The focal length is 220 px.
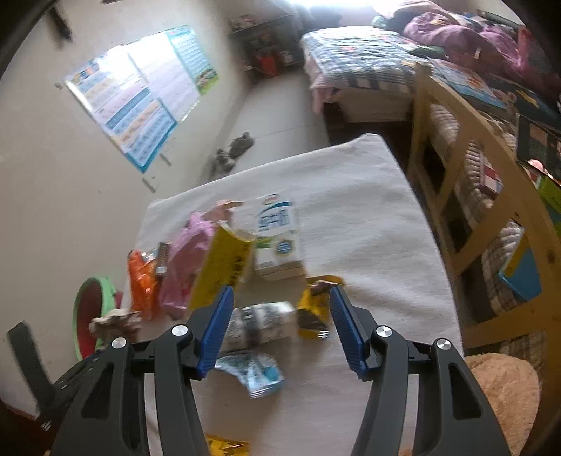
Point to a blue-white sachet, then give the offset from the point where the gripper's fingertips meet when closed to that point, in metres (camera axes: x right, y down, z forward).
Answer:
(256, 372), offset (-0.025, 0.097, 0.052)

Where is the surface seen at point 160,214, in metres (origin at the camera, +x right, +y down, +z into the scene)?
(-0.265, -0.048, 0.423)

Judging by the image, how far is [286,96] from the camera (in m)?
1.524

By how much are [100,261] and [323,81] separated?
87.0 cm

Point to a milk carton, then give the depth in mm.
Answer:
[279, 239], 247 mm

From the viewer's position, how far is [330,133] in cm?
56.7

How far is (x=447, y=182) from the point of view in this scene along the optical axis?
0.377 meters

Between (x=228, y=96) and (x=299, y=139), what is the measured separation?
2.923 ft

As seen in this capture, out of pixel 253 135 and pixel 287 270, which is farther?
pixel 253 135

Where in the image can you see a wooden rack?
[473, 218]

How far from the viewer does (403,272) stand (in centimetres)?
21.7

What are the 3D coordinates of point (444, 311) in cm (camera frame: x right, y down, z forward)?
(18.1, 8.3, 17.6)

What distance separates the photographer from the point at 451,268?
386 millimetres

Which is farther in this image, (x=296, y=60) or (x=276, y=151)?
(x=296, y=60)

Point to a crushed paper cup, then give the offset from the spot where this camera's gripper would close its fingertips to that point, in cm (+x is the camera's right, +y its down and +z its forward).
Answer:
[263, 324], offset (-1.8, 5.1, 7.1)

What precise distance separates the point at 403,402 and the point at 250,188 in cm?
36.1

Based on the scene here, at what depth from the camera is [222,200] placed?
371 mm

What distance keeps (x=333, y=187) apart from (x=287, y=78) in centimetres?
215.5

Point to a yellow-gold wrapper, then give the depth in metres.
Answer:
[314, 305], 0.203 metres

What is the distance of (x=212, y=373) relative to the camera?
0.223 metres

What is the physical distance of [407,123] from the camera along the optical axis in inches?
20.70

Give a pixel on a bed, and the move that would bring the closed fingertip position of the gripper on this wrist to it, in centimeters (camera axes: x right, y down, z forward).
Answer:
(368, 67), offset (24.2, -50.4, 29.2)

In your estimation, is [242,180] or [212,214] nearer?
[212,214]
